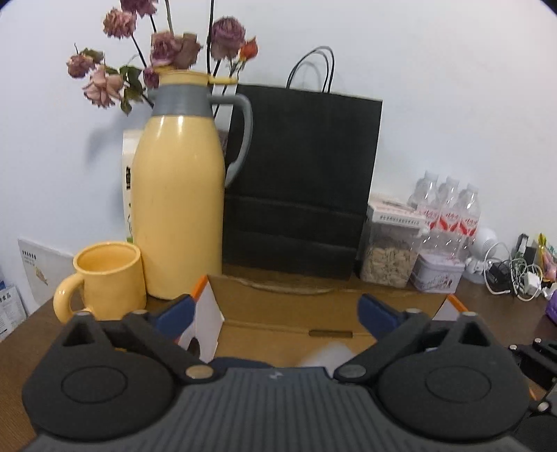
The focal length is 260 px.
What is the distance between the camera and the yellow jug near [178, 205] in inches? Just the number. 12.1
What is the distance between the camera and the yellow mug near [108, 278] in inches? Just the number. 9.9
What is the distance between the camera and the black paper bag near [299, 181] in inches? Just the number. 17.1
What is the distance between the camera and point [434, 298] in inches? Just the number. 11.8
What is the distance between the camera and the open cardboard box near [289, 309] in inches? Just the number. 11.9
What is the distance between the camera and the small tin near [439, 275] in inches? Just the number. 17.0
